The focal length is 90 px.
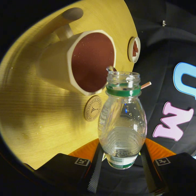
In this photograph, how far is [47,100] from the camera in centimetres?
15.1

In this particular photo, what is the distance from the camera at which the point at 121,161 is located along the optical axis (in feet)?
0.31

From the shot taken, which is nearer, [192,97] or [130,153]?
[130,153]

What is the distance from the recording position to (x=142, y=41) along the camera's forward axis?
587 millimetres

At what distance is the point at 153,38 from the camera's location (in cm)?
52.3

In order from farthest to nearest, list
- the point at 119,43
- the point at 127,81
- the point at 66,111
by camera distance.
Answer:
the point at 119,43, the point at 66,111, the point at 127,81

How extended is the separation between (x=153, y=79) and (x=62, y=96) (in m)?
0.62

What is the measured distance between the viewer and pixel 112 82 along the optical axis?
0.08 metres

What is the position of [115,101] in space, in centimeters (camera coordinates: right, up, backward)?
(1.7, -0.4, -8.6)

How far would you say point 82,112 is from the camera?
0.24m

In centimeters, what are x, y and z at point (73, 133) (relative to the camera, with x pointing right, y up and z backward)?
(-7.1, -10.5, -22.0)

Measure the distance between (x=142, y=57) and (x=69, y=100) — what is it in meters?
0.69

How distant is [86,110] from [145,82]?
0.53 meters

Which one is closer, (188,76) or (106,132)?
(106,132)

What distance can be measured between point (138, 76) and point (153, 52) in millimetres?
738

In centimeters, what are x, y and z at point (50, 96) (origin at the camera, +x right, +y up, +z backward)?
(-9.4, 0.4, -15.5)

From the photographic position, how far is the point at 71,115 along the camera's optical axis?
205 millimetres

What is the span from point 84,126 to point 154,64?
0.68 meters

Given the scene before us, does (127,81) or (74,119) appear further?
(74,119)

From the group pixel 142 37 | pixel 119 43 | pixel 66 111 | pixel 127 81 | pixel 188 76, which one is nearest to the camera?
pixel 127 81

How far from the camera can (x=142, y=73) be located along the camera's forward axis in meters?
0.59

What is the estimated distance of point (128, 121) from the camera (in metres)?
0.08

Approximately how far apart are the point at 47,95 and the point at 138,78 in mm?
155
